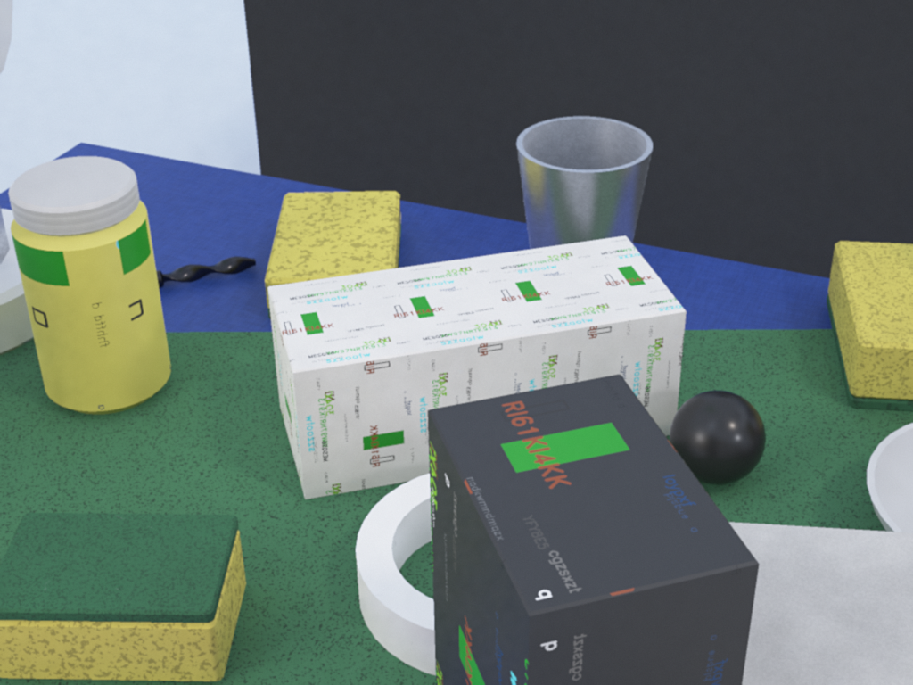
**Tell me how far into the scene the cup near column 580, row 193 sits, measured from the camera. [mm] No need to be exact. Format: JSON**
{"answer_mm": 707}

**Please report the distance between the lens and the sponge near column 334, row 236. [mm] No need to be exact. Format: JSON**
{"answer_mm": 771}

**depth of the spot at pixel column 743, row 166
[mm] No need to be exact. Format: JSON**
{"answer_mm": 1031}

